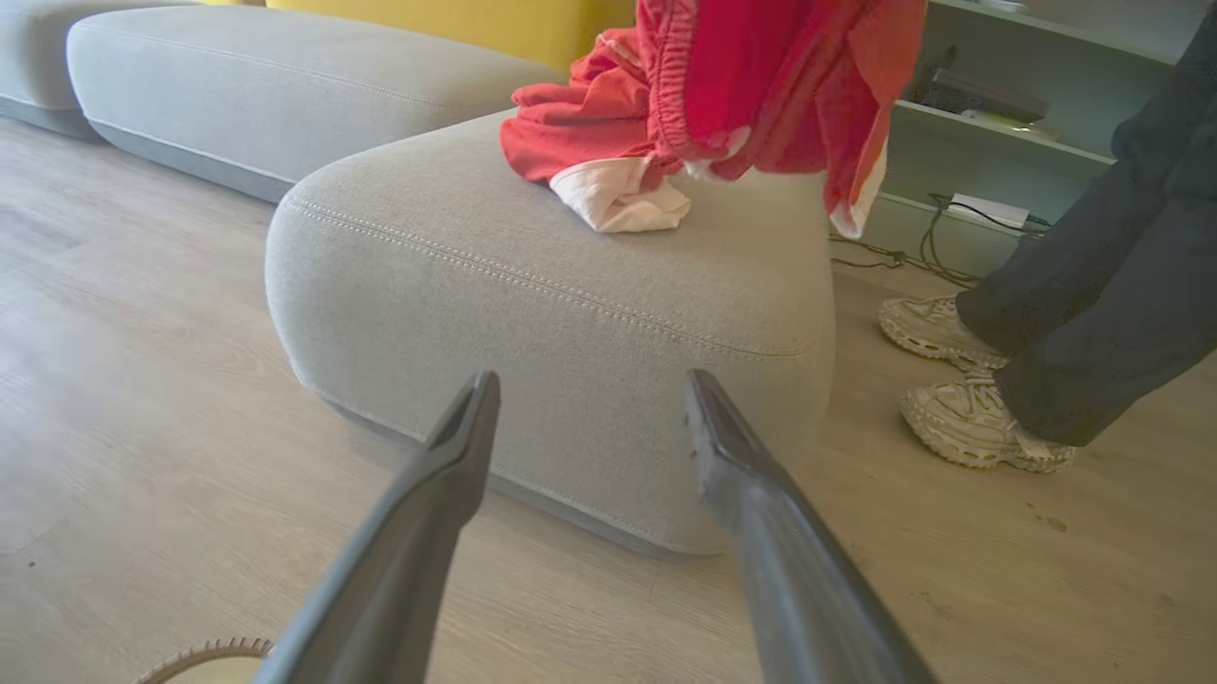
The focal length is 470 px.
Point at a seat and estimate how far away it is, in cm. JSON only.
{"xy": [590, 381], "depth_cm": 38.1}
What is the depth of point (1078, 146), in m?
1.174
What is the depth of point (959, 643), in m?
0.527
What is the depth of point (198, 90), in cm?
91.3
